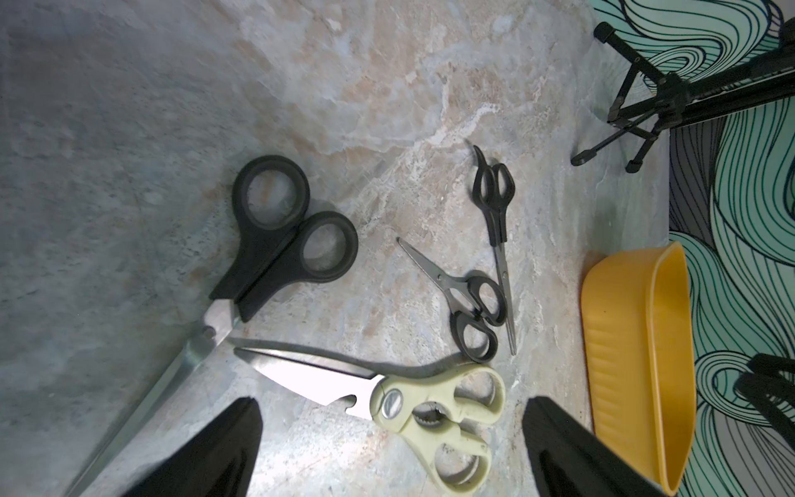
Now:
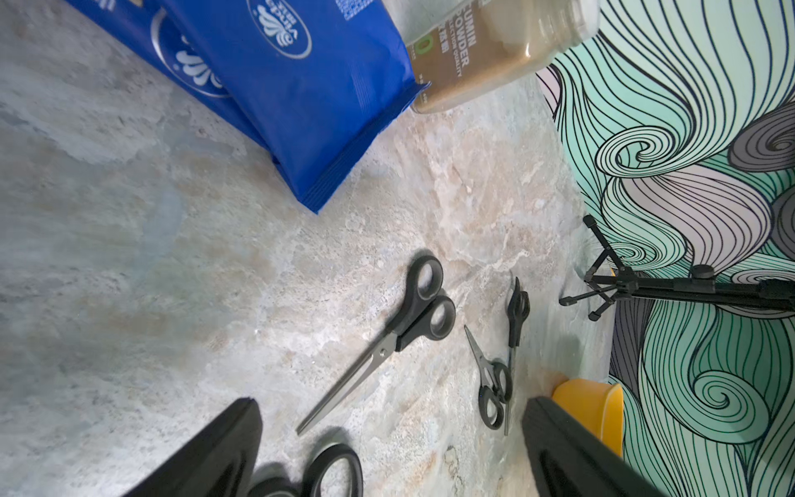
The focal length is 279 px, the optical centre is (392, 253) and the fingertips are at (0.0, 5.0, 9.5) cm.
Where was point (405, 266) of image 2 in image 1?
[220, 188]
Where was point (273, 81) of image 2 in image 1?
out of view
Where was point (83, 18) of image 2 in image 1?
out of view
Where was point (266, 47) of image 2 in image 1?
out of view
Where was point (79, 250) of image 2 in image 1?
out of view
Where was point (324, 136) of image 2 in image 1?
out of view
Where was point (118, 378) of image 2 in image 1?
out of view
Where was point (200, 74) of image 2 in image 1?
out of view
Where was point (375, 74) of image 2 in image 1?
out of view
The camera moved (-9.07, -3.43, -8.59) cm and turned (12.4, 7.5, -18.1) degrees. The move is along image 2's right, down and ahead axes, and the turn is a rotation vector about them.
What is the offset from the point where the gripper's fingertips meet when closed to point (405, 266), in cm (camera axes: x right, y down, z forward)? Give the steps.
In image 1: (220, 188)
Lens distortion: small
Without the rotation = (220, 188) rotated by (-12.4, -7.5, 18.1) degrees = (197, 188)
Parallax in x = 197 - 405 = -208 px
Pixels from centre = 197 - 392 = -195 px
Depth = (focal length × move right - pixels from centre × move ahead) / parallax = (279 × (-9.07) - (-195) × (-8.59)) / (-208) = (-2530.53 - 1675.05) / (-208) = -4205.58 / (-208) = 20.2 cm
Right of the camera = (x - centre x) × depth / focal length = (405 - 392) × 20.2 / 279 = 0.9 cm
Down from the camera = (y - centre y) × depth / focal length = (266 - 253) × 20.2 / 279 = 0.9 cm
Offset = (right, down, depth) - fingertips = (0.9, 0.9, 20.2) - (0.0, 5.0, 9.5) = (0.9, -4.1, 10.7) cm
Would closing now pinch that exact spot? no
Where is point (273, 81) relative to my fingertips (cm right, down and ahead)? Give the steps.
In image 1: out of view, so can't triangulate
Estimated depth ≈ 10.9 cm
Right of the camera ≈ -4.6 cm
Down from the camera ≈ -6.3 cm
Offset = (right, down, depth) - fingertips = (-4.6, -6.3, 10.9) - (0.0, 5.0, 9.5) = (-4.6, -11.3, 1.4) cm
Would closing now pinch that exact spot? no
